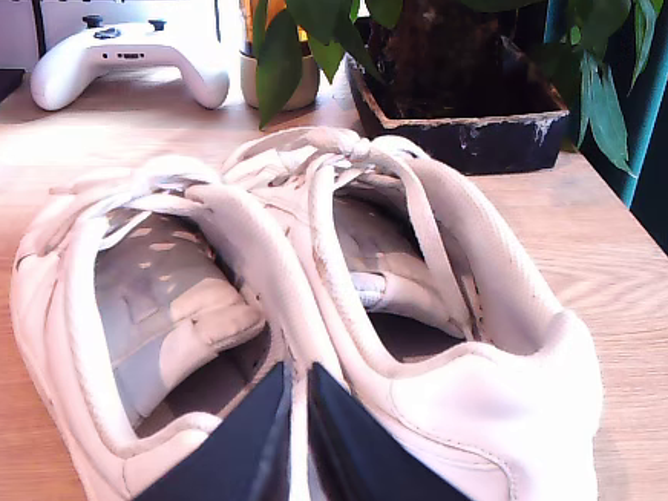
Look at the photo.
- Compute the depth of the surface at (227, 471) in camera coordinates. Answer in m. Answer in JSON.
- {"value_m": 0.089}
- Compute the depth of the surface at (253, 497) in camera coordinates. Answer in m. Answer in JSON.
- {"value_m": 0.086}
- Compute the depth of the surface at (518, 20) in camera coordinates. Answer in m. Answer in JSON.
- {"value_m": 0.495}
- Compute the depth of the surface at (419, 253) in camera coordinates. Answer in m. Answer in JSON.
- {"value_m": 0.291}
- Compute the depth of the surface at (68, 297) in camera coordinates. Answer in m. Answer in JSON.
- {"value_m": 0.221}
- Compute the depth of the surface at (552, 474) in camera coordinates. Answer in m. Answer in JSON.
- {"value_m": 0.204}
